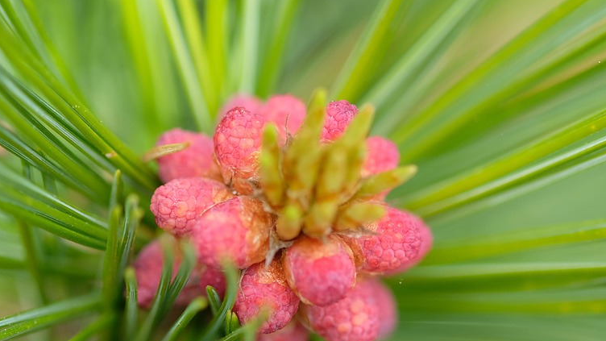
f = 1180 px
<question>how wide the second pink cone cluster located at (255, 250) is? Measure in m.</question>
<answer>About 0.030 m.</answer>
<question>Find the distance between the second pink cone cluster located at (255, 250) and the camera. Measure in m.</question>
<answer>About 0.117 m.</answer>
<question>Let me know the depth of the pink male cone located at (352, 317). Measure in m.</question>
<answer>About 0.122 m.</answer>
